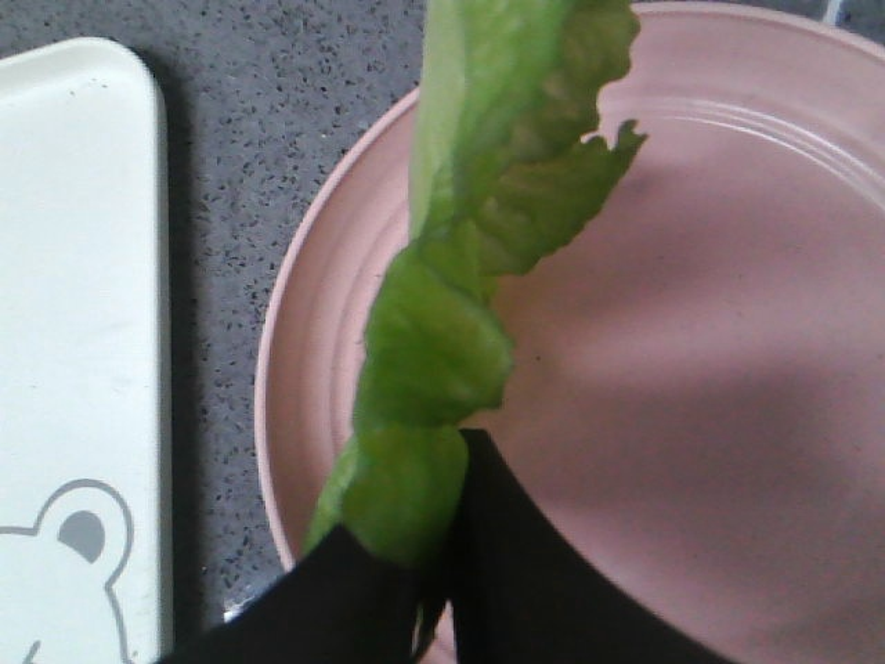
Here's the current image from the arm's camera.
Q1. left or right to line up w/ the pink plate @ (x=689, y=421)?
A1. right

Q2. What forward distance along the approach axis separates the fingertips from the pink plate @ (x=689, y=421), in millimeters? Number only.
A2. 52

